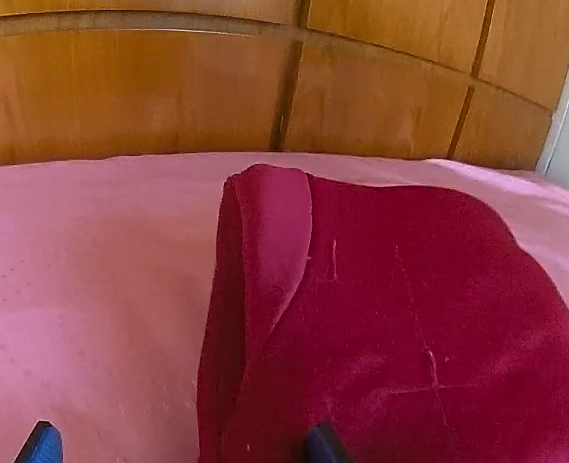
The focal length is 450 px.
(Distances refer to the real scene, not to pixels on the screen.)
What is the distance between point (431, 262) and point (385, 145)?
0.583m

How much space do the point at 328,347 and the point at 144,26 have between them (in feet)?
1.516

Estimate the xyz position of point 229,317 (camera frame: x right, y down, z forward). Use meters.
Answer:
(-0.022, 0.035, 0.185)

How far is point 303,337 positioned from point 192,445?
0.243 feet

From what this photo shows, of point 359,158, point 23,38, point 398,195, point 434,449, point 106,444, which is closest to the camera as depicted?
point 434,449

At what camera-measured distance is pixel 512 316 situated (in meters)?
0.197

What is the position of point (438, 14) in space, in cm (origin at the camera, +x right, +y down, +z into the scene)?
(27.1, -36.8, 67.6)

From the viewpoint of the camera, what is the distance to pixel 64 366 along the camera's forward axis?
8.06 inches

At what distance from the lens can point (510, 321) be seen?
19.4 centimetres

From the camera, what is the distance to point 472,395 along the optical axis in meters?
0.156

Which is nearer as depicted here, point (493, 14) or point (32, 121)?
point (32, 121)

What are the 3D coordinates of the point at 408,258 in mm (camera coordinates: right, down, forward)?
(62, 12, 219)

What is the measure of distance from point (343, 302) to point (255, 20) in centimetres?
47.3

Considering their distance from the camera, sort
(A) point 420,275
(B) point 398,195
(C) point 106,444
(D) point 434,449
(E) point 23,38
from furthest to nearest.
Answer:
1. (E) point 23,38
2. (B) point 398,195
3. (A) point 420,275
4. (C) point 106,444
5. (D) point 434,449

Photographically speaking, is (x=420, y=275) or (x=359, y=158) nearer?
(x=420, y=275)

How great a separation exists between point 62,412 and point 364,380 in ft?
0.449

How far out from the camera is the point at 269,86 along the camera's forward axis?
0.606 meters

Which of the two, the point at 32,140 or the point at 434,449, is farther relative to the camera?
the point at 32,140

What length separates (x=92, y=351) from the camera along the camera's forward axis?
0.716 feet

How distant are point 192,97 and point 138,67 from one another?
0.271 feet

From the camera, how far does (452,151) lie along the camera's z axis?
2.847ft

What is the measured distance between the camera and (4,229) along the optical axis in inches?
12.81

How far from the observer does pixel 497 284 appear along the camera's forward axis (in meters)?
0.215
